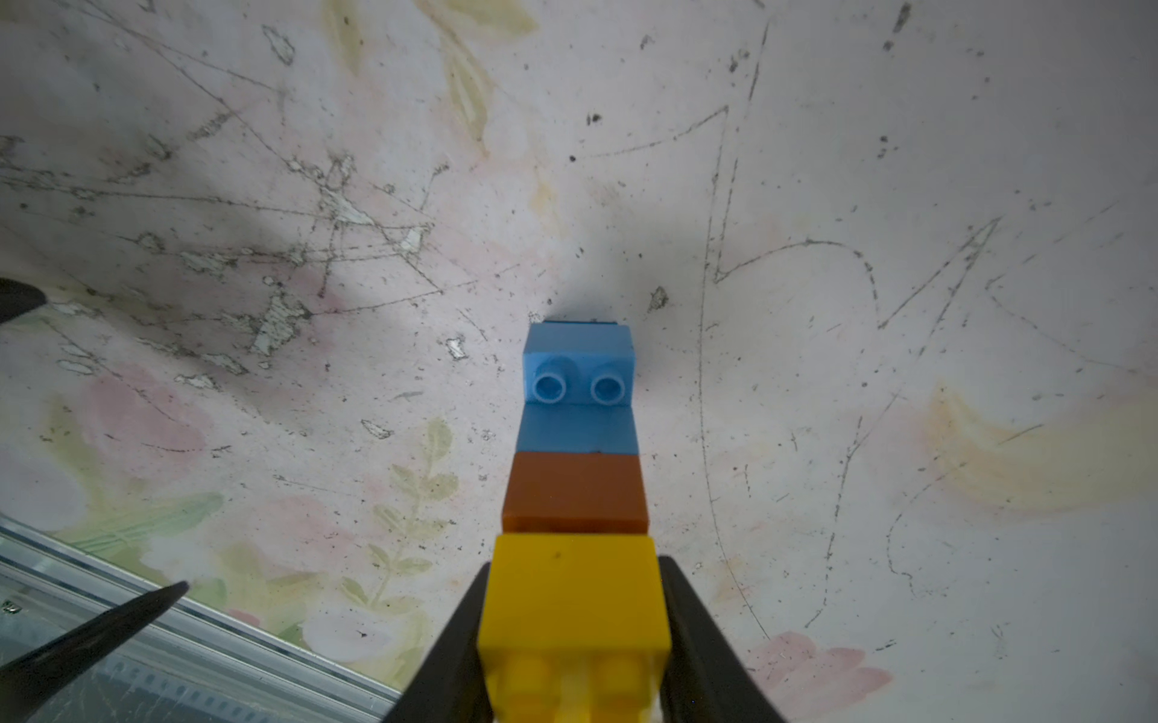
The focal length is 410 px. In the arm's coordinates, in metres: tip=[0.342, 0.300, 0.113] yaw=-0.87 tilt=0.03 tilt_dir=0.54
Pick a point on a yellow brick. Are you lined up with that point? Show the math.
Yellow brick: pixel (574, 602)
Where the gripper would land: (575, 379)
Gap right in the image ≈ -0.001 m
Gap up in the image ≈ 0.016 m, after correcting for the viewing angle (in raw pixels, the point is below the landing spot)
Image right, in the arm's axes = (cos(yaw), sin(yaw)) = (cos(-0.87), sin(-0.87)) = (0.645, -0.764)
Image up, in the arm's axes = (-sin(yaw), cos(yaw)) = (0.764, 0.645)
Move = gap right × image right + gap up × image up = -0.001 × (0.645, -0.764) + 0.016 × (0.764, 0.645) = (0.012, 0.011) m
Goal = tip + move = (0.342, 0.300) + (0.012, 0.011) = (0.354, 0.311) m
Length of the move = √(0.012² + 0.011²) = 0.016 m
Lined up (within 0.02 m)? 0.016 < 0.02, so yes
